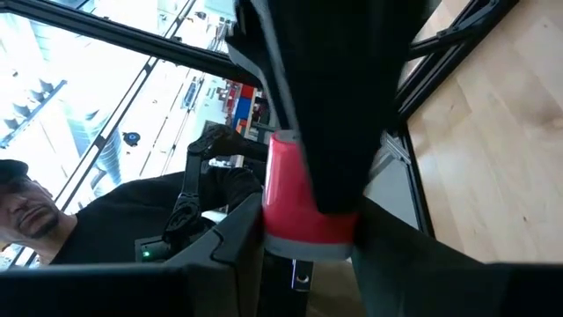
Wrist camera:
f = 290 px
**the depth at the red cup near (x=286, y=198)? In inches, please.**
3 inches

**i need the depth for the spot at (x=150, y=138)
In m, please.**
3.83 meters

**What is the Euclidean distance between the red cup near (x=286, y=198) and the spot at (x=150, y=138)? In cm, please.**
414 centimeters

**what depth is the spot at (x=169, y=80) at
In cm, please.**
395 centimeters

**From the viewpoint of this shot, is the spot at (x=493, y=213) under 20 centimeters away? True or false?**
false

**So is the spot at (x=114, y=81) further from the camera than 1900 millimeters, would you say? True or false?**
true

